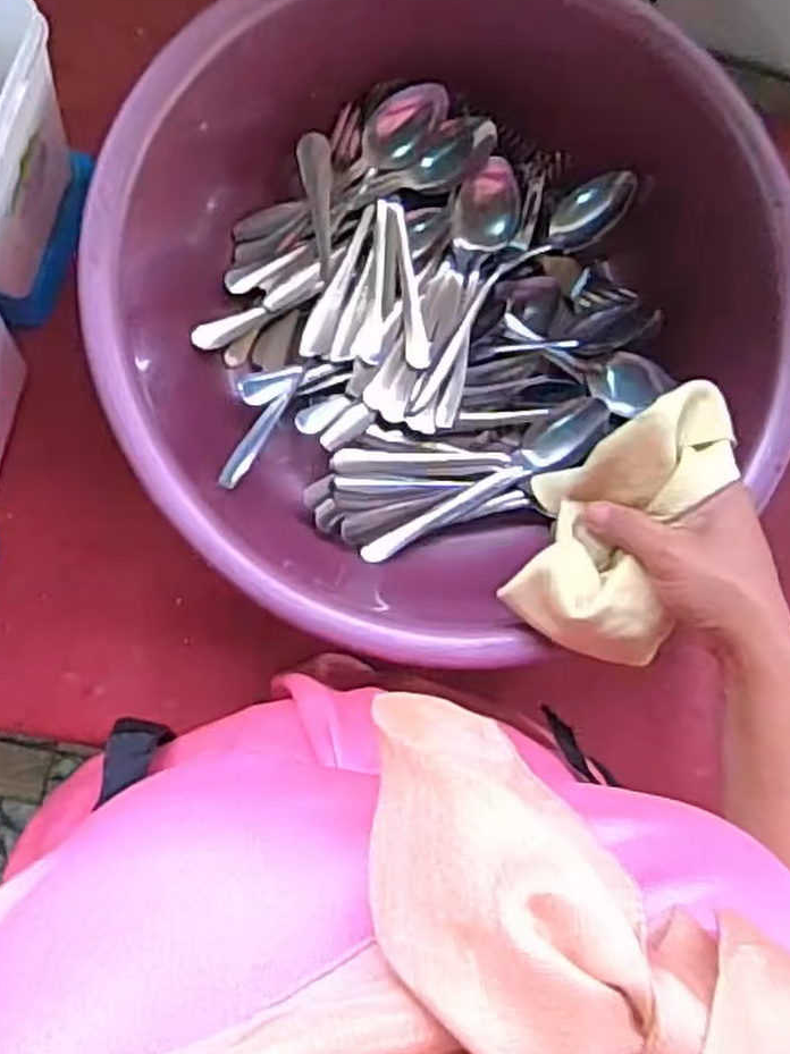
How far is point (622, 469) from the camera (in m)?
0.432
